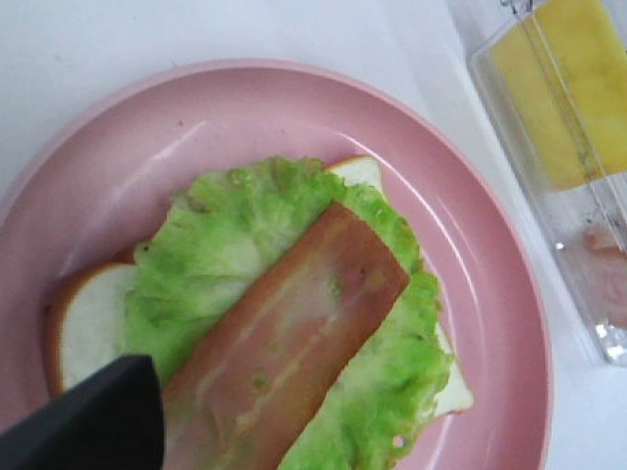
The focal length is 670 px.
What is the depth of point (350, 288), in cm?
23.2
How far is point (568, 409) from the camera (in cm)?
32.5
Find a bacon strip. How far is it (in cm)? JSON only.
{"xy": [275, 368], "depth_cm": 21.3}
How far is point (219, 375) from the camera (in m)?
0.203
